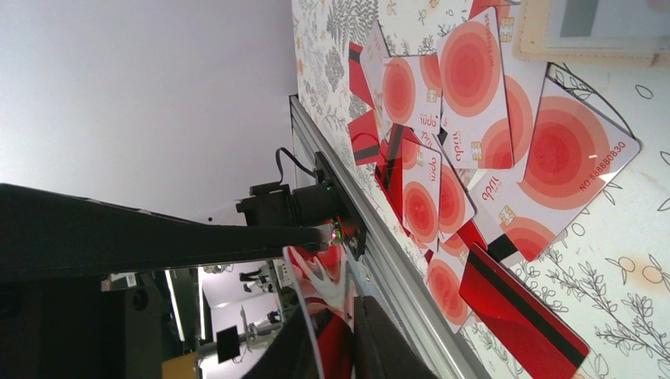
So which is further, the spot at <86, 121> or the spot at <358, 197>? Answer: spot at <86, 121>
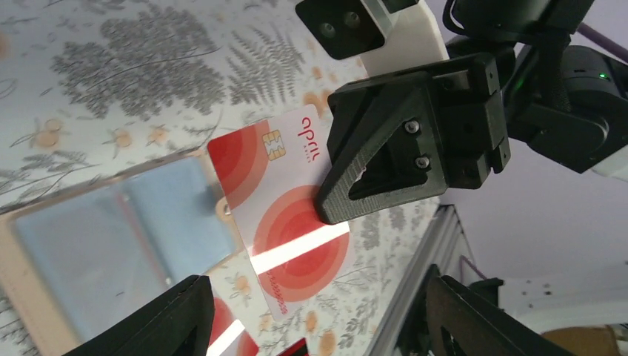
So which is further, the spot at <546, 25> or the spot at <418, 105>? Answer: spot at <546, 25>
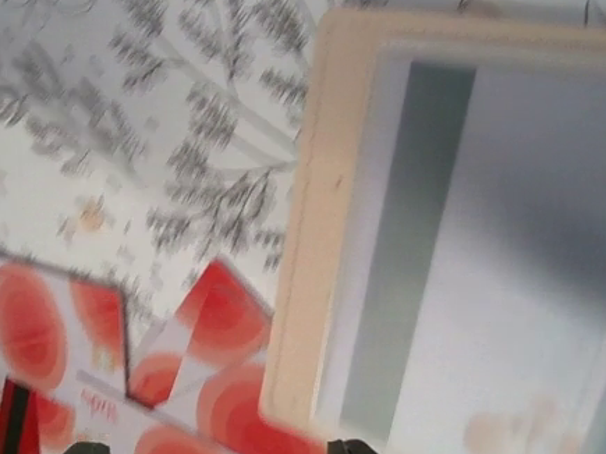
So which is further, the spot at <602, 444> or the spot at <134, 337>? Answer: spot at <134, 337>
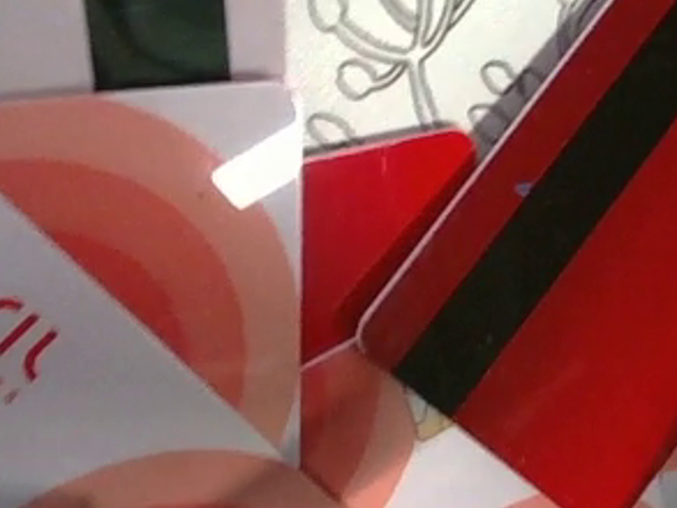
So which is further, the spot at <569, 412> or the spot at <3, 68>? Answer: spot at <569, 412>
